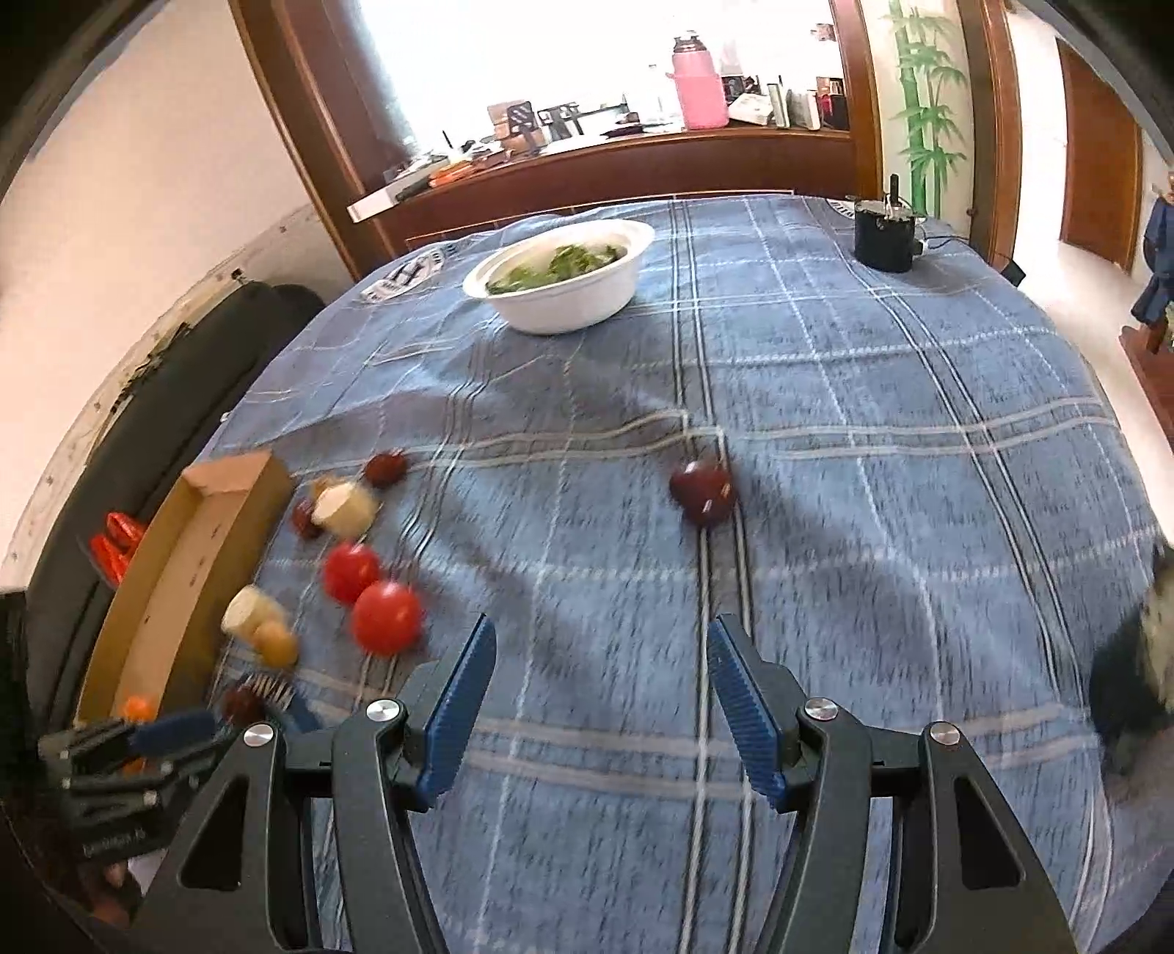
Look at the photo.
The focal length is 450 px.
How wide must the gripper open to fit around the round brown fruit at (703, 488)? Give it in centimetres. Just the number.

2.4

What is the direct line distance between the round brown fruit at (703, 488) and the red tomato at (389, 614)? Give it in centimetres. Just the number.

14.3

